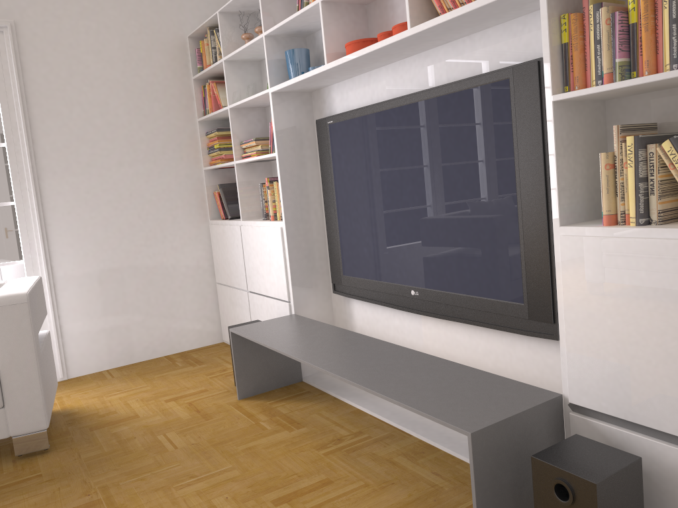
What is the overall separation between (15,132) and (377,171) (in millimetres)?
2622

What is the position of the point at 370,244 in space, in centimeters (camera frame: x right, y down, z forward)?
(17, 1, 323)

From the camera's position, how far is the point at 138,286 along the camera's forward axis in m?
4.50

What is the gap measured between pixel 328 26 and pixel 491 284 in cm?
154

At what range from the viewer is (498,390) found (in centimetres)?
211

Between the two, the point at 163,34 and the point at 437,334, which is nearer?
the point at 437,334

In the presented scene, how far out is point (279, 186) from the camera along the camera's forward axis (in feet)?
12.4

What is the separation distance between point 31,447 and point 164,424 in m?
0.65

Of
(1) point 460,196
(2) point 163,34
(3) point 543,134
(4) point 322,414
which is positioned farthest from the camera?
(2) point 163,34

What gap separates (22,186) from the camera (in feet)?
13.3

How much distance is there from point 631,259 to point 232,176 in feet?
11.9

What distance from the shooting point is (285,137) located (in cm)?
361

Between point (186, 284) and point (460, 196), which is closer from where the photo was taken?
point (460, 196)

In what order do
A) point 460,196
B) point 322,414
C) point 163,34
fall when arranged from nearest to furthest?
point 460,196 < point 322,414 < point 163,34

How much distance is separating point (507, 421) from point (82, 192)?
3.51 meters

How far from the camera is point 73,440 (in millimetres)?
3135

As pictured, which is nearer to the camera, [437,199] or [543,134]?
[543,134]

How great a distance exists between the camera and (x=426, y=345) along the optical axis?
10.1 feet

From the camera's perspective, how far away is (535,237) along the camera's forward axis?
2.27 meters

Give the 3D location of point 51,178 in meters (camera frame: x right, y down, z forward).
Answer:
(-2.03, -0.45, 4.15)

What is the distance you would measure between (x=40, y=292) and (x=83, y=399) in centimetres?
82

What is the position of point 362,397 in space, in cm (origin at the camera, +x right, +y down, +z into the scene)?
(13, 87, 330)

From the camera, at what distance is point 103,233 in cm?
435
